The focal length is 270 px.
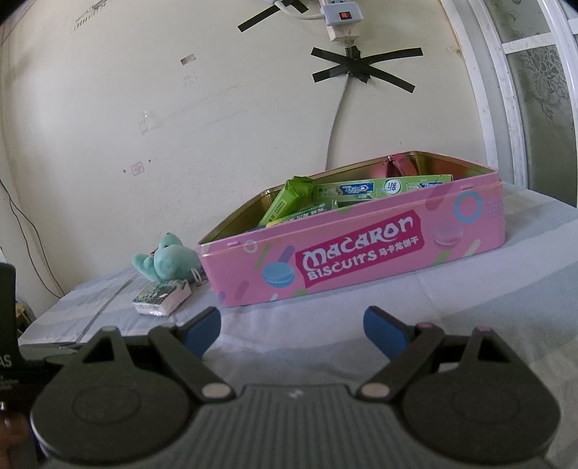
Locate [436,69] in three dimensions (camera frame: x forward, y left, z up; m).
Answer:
(0.387, -0.293, 0.357)

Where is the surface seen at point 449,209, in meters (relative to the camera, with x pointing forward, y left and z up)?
(0.186, -0.127, 0.029)

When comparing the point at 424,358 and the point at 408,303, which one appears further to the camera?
the point at 408,303

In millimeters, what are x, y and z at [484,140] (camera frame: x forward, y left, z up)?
(429, -418, 229)

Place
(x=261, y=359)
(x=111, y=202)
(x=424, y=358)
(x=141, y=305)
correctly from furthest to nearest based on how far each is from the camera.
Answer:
1. (x=111, y=202)
2. (x=141, y=305)
3. (x=261, y=359)
4. (x=424, y=358)

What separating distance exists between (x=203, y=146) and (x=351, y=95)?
0.299 meters

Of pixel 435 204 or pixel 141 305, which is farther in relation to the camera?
pixel 141 305

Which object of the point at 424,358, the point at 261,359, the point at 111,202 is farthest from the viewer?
the point at 111,202

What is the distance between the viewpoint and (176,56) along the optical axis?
403mm

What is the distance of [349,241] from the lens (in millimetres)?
209

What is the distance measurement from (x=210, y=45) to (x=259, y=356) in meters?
0.542

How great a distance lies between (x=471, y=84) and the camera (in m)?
0.387

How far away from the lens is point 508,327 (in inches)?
4.59

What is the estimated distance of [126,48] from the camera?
0.386 metres

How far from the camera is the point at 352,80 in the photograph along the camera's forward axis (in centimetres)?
41.6

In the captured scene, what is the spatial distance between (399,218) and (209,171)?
40.5 cm

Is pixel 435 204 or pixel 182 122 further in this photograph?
pixel 182 122

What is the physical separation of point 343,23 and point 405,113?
0.209 meters

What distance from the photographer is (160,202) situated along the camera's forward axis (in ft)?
1.703

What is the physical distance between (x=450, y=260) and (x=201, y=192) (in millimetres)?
460

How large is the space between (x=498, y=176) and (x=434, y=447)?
22.7cm

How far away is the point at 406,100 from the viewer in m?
0.421

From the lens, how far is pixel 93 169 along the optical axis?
49.1cm
